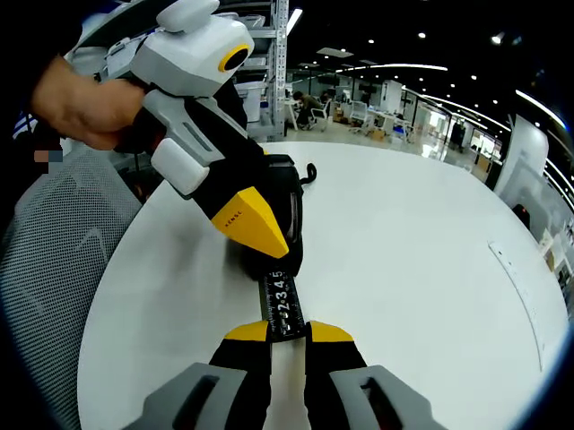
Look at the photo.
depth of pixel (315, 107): 308.0cm
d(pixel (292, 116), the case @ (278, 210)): 345.9cm
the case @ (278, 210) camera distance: 12.5cm
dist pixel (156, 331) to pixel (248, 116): 107.1cm
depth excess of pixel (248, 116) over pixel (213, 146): 80.6cm
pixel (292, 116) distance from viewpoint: 296.1cm
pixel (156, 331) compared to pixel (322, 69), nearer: Pixel (156, 331)
